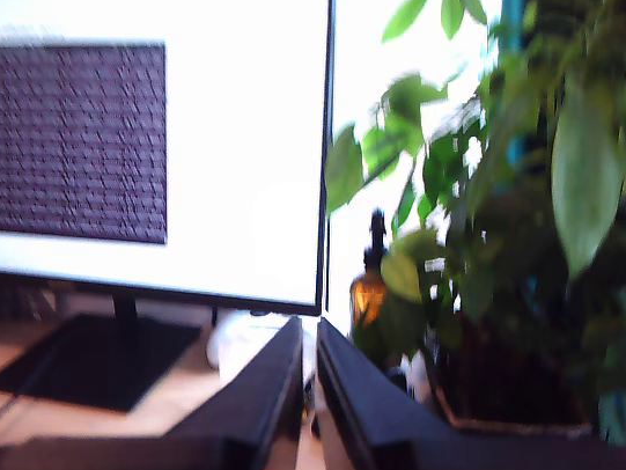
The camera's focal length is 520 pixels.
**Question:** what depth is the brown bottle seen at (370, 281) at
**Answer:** Roughly 571 millimetres.

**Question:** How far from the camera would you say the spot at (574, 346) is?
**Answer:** Roughly 460 millimetres.

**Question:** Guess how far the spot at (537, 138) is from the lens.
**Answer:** Roughly 454 millimetres.

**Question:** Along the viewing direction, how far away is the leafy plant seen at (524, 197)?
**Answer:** Roughly 420 millimetres.

